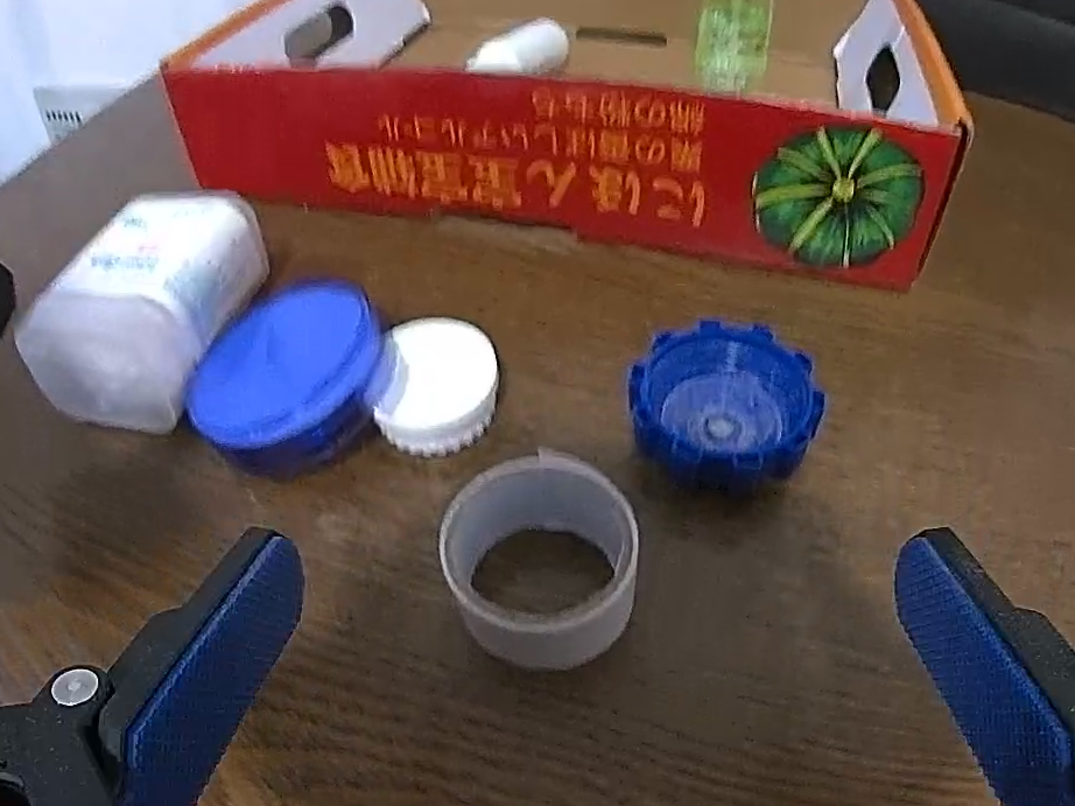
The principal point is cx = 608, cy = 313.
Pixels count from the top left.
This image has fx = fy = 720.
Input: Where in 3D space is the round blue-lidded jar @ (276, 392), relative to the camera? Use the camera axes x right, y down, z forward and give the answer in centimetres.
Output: (-8.9, 1.9, 18.2)
